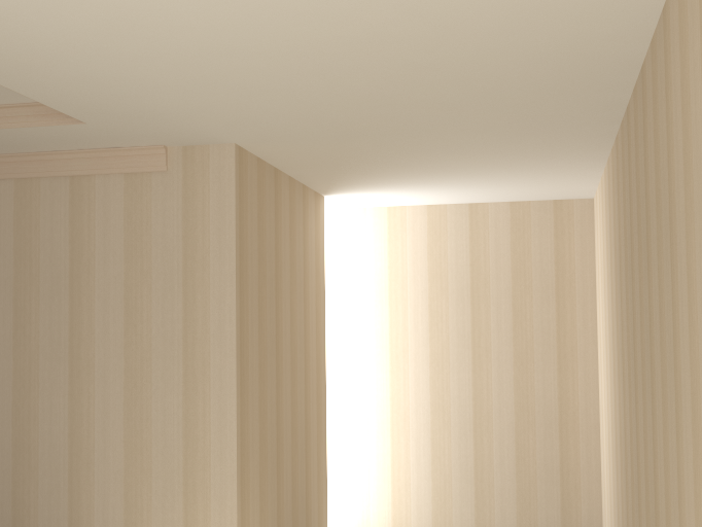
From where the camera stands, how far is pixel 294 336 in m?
5.62

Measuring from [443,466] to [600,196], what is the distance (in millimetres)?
2343

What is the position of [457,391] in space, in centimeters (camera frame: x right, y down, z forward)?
(80, 96, 680)

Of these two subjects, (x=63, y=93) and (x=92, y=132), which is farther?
(x=92, y=132)

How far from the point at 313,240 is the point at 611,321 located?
2.05 m

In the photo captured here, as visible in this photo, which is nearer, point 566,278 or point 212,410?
point 212,410

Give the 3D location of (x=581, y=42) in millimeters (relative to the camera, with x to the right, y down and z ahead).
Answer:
(773, -740, 3065)

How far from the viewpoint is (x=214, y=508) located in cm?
452

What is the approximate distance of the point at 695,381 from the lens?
7.51 feet

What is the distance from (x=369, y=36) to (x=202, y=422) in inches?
92.1

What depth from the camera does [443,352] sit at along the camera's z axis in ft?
22.5

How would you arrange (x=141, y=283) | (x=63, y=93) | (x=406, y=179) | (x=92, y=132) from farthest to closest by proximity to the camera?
(x=406, y=179) → (x=141, y=283) → (x=92, y=132) → (x=63, y=93)

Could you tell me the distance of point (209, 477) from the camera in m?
4.54

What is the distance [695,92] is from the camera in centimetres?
220

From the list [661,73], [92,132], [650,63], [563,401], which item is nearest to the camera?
[661,73]

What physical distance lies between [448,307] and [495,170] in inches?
64.8

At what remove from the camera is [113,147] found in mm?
4712

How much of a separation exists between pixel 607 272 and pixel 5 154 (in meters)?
3.44

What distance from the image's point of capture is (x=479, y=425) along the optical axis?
6.75 metres

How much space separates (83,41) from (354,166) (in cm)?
246

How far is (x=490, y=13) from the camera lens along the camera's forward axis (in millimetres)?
2780

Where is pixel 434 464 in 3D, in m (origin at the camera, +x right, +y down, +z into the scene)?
(0.63, 1.51, 6.80)

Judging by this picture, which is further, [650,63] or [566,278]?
[566,278]
